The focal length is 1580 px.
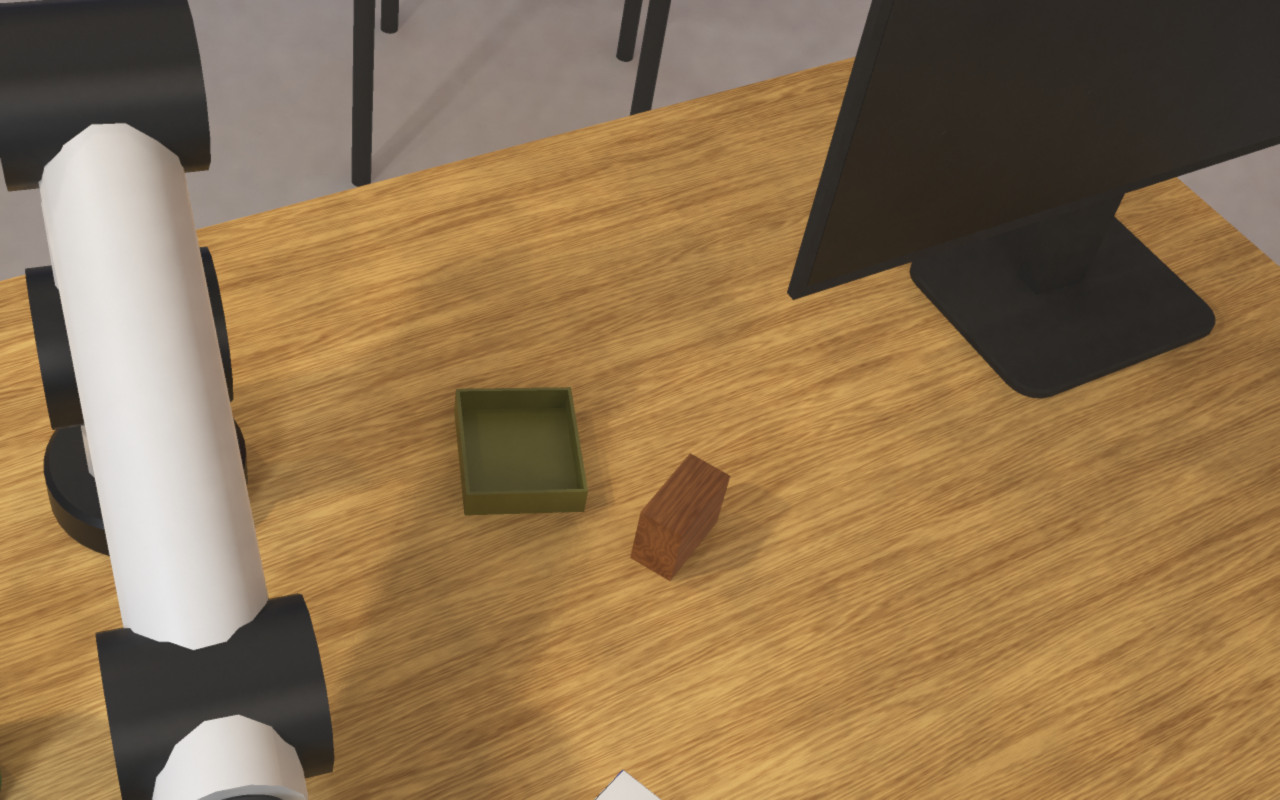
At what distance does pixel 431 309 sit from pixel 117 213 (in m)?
0.409

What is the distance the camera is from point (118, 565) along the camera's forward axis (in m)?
0.804

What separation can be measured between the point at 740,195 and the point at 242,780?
0.738m

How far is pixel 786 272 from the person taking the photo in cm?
128.5

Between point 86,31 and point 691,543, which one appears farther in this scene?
point 691,543

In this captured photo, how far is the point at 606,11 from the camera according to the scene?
2.652 m

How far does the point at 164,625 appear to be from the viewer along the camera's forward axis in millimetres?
789

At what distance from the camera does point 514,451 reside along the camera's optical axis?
1.111 m

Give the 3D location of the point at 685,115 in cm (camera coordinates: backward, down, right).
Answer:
(-140.7, -25.3, 4.0)

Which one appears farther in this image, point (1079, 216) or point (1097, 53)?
point (1079, 216)

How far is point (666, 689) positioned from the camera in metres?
1.001

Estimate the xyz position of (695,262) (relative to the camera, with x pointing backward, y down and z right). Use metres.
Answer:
(-1.277, -0.111, 0.045)

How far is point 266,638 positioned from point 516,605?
254mm

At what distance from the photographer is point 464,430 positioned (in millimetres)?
1118

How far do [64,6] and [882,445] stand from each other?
0.639 m

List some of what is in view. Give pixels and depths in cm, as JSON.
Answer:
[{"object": "tray", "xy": [519, 451], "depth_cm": 111.2}, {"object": "block", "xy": [679, 516], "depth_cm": 103.2}]

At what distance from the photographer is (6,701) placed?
0.930 metres

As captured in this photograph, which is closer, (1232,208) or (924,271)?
(924,271)
